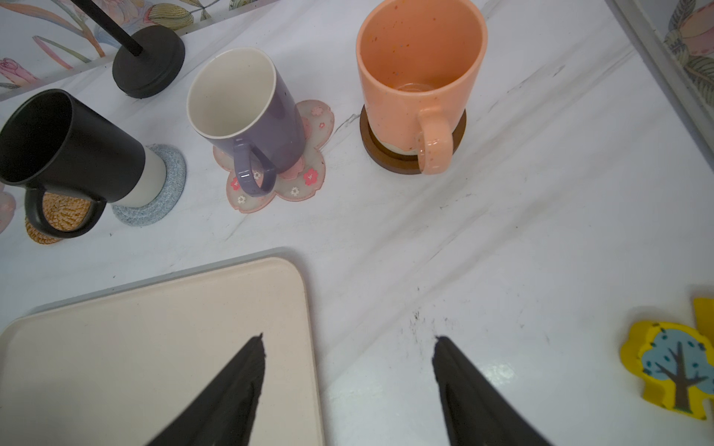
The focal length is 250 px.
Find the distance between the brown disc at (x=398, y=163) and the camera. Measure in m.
0.253
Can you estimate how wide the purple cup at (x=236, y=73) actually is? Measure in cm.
7.7
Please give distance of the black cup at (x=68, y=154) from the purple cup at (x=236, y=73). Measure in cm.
15.7
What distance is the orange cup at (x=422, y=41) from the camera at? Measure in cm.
21.7
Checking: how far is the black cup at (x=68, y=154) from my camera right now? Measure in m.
0.214
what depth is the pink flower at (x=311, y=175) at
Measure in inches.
11.0
